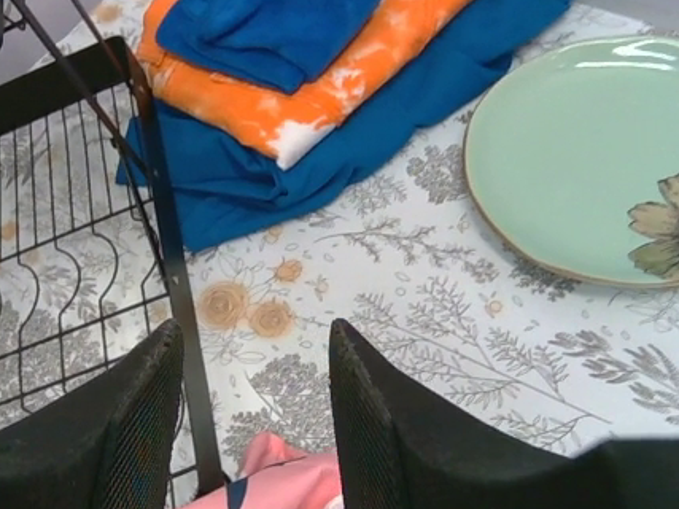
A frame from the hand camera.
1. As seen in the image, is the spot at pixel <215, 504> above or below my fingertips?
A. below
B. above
A. below
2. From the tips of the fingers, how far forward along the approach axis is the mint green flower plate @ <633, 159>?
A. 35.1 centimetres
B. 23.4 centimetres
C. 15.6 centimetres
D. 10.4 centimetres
B. 23.4 centimetres
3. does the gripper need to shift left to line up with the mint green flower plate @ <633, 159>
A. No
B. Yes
A. No
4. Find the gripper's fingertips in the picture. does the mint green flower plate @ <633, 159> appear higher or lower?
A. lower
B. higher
B. higher
